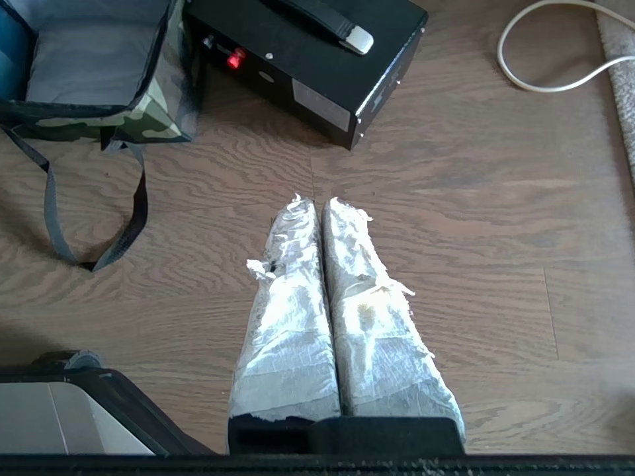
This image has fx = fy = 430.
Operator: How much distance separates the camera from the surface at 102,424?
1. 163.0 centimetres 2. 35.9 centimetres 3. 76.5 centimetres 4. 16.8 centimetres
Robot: 2
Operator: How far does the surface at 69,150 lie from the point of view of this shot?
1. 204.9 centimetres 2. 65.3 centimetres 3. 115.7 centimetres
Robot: 2
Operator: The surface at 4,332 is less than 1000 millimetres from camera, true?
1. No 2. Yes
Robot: 2
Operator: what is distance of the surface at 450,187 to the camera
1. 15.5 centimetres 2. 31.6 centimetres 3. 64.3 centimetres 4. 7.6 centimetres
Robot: 3
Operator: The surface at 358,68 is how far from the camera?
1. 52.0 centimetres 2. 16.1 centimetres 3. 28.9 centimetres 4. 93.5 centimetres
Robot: 1
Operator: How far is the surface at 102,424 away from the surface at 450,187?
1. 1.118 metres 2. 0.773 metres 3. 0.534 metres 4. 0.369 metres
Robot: 3
